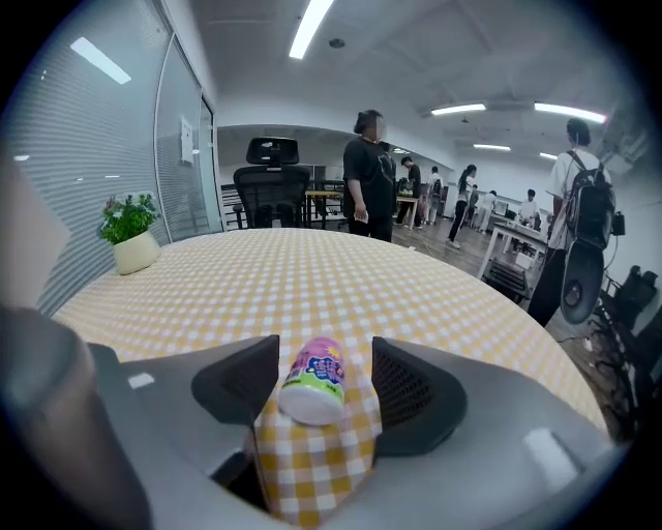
Say the depth of the spot at pixel (449, 171). I need it in centimeters. Reply in plain English.
Relative to the camera, the spot at pixel (449, 171) sits at a depth of 460.3 cm.
Any idea how far the spot at pixel (348, 361) is from the spot at pixel (208, 158), in centimeters? Reply in plain English.
The spot at pixel (208, 158) lies at a distance from the spot at pixel (348, 361) of about 311.1 cm.
Which is at a greater distance from the camera, the little pink bottle at (313, 379) or the spot at pixel (312, 135)? Reply in plain English.
Comparing the spot at pixel (312, 135) and the little pink bottle at (313, 379), the more distant object is the spot at pixel (312, 135).
Which one's nearer, the spot at pixel (278, 176) or the spot at pixel (381, 215)? Reply in plain English.
Looking at the spot at pixel (278, 176) and the spot at pixel (381, 215), what sits nearer the lens is the spot at pixel (278, 176).
Taking 30 cm as the threshold, is the spot at pixel (348, 361) beyond it from the camera? (yes/no)
No
I'm wondering how far the spot at pixel (381, 215) is from the little pink bottle at (313, 379). I need it in centimeters. Reply in plain English.
The 3D distance between the little pink bottle at (313, 379) and the spot at pixel (381, 215) comes to 135.8 cm.
Estimate depth: the spot at pixel (425, 285). I need it in centimeters. Reply in plain English.
The depth of the spot at pixel (425, 285) is 22.1 cm.
i need the depth for the spot at pixel (208, 158)
I need it in centimeters. Reply in plain English.
The distance from the camera to the spot at pixel (208, 158) is 186.4 cm.
